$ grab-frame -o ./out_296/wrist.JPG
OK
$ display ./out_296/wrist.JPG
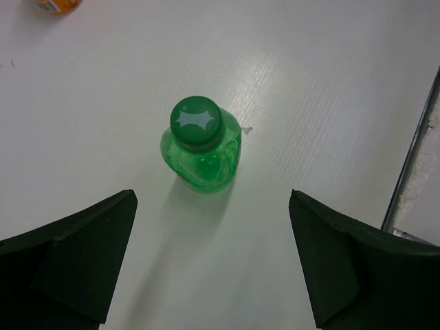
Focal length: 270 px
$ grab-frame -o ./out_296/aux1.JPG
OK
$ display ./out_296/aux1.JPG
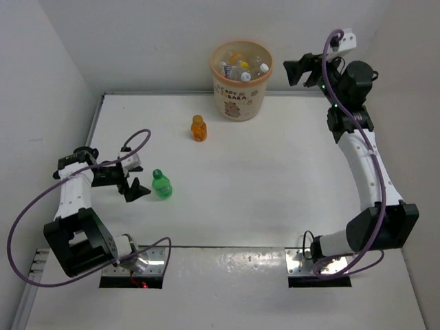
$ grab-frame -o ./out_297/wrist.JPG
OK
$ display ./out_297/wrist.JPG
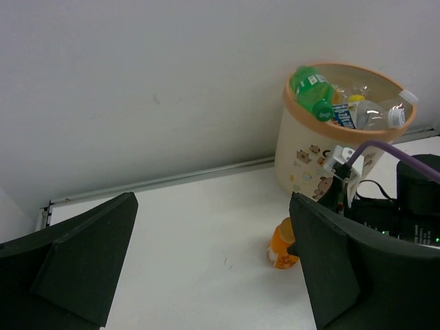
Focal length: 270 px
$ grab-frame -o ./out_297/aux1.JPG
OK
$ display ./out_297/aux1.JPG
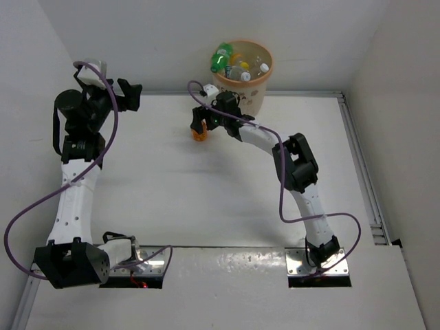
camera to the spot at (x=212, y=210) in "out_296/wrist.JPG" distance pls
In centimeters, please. 29.3
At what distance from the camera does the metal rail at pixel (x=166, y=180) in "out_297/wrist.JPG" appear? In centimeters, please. 69.8
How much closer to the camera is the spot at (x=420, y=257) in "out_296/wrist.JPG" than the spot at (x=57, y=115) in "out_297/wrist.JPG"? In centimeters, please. 47.7
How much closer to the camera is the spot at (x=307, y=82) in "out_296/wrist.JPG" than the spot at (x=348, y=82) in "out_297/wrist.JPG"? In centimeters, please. 29.8
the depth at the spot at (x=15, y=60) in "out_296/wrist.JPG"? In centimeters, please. 31.9
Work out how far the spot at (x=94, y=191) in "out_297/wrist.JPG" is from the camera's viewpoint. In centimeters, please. 67.5
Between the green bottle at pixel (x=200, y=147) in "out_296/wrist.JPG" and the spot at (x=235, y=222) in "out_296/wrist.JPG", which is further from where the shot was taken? spot at (x=235, y=222) in "out_296/wrist.JPG"
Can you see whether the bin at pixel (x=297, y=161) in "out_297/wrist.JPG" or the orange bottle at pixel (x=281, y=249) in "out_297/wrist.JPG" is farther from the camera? bin
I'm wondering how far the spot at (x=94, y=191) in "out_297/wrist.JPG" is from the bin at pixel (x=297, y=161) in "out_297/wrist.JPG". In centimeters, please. 49.7
